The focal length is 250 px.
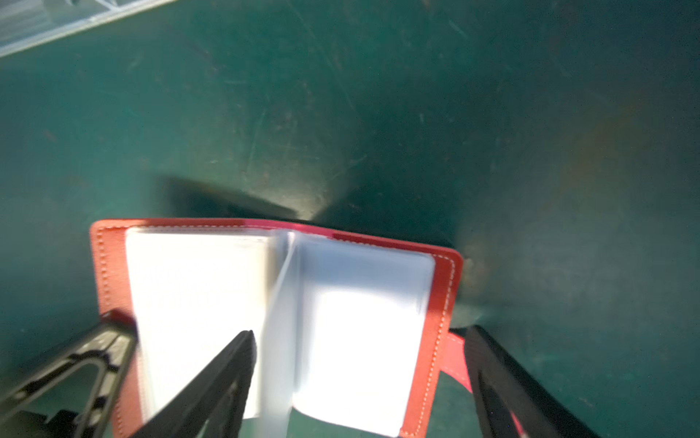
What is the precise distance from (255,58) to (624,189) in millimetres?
159

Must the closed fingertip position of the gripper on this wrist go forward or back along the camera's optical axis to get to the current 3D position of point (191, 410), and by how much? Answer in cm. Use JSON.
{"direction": "back", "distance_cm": 2.7}

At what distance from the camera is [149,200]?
12.8 cm

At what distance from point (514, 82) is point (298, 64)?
86 mm

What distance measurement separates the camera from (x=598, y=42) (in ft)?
0.287

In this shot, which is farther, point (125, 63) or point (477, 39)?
point (125, 63)

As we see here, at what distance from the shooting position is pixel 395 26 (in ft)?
0.311

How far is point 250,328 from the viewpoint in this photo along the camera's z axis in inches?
4.37

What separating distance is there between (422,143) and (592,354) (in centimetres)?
12.3

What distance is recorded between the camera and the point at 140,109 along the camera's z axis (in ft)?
0.383

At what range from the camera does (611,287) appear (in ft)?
0.349

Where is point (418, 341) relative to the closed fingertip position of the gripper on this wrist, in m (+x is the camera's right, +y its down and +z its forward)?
(0.032, 0.008, 0.022)

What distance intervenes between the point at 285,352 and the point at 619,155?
161 mm

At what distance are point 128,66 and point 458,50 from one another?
0.477 ft

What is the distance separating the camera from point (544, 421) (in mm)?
64

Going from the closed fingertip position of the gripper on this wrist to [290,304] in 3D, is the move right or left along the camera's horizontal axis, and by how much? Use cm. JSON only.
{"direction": "left", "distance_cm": 2.8}

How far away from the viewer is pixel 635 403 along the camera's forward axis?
11.7cm

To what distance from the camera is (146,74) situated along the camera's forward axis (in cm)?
11.3

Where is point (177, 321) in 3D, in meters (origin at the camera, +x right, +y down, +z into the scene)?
(-0.077, 0.046, 0.109)

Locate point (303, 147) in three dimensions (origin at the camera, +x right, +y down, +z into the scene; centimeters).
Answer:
(-2.1, -2.6, 11.0)

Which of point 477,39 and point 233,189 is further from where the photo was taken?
point 233,189

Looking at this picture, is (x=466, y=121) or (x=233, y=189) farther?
(x=233, y=189)

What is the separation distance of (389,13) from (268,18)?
0.161 feet

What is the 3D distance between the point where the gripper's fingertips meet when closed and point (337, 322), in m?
0.024

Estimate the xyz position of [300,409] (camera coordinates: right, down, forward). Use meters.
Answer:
(-0.027, 0.100, 0.132)
